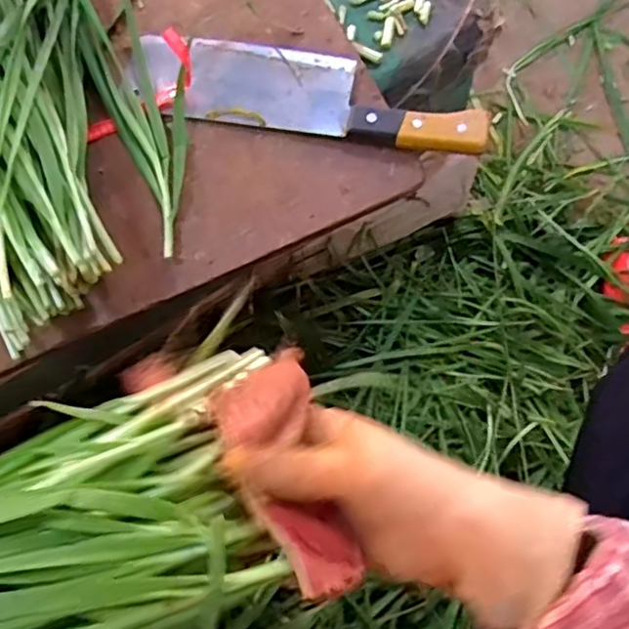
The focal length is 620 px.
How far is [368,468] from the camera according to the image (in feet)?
0.951

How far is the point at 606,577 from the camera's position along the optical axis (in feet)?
0.897

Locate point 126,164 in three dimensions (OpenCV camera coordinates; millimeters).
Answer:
(-136, -108, 448)

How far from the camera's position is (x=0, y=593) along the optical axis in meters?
0.249

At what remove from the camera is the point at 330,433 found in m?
0.311

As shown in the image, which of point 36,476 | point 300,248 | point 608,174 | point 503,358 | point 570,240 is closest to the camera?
point 36,476

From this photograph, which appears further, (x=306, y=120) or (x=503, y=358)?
(x=503, y=358)

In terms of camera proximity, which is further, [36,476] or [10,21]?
[10,21]

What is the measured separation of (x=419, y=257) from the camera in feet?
2.398

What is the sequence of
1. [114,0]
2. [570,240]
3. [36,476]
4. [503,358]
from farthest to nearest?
[570,240], [503,358], [114,0], [36,476]

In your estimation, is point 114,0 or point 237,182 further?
point 114,0

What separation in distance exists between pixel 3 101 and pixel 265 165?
172 millimetres

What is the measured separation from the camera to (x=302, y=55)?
0.469 metres

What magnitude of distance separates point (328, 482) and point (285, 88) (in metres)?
0.301

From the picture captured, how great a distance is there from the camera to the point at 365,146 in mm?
452

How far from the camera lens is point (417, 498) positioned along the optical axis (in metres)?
0.285

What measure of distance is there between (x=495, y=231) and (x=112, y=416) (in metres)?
0.554

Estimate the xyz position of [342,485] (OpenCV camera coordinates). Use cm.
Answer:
(1.3, 7.9, 28.8)

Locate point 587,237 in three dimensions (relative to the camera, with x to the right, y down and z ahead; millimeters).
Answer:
(356, -100, 811)

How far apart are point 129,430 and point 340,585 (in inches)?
4.89

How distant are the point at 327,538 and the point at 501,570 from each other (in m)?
0.081

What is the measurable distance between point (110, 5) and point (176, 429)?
0.364 m

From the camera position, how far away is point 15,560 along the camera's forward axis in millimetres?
254
